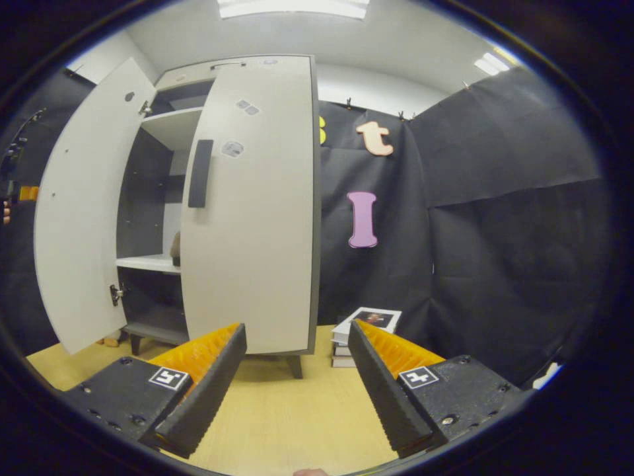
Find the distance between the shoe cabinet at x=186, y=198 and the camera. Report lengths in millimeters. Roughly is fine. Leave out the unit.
327
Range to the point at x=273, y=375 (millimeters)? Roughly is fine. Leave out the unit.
415
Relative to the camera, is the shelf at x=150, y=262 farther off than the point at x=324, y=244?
No.
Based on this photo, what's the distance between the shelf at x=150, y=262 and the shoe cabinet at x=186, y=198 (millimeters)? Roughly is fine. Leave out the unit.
208
